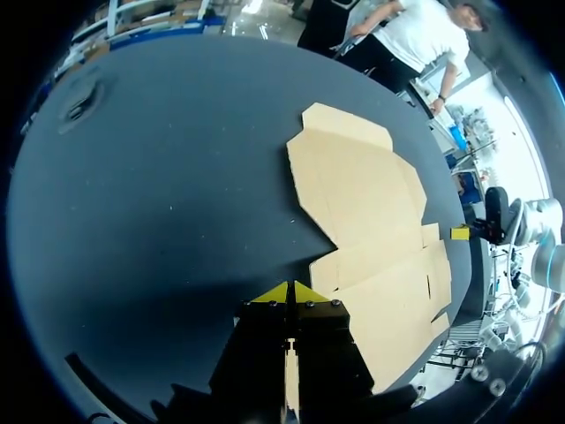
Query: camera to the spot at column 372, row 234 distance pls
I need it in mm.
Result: 200
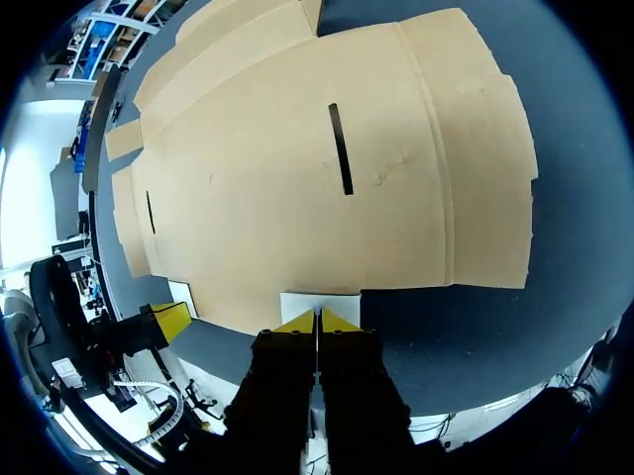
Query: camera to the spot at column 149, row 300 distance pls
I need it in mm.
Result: 209
